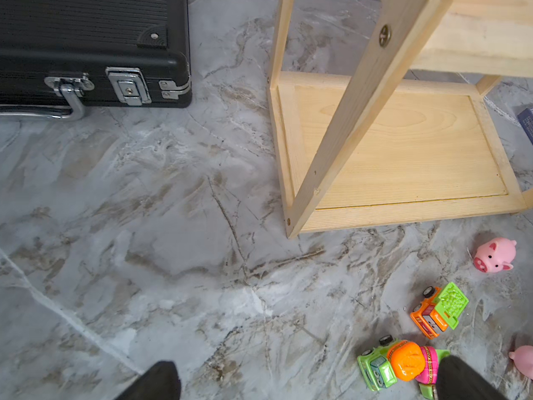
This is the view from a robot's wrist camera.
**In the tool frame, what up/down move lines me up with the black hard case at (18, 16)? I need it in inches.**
4.6 up

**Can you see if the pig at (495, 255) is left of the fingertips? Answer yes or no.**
No

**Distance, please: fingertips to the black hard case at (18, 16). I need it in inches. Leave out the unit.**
13.3

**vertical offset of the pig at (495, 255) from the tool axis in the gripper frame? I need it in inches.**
3.6 down

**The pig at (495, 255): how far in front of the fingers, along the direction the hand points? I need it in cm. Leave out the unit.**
19.4

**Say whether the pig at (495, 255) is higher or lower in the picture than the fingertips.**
Higher

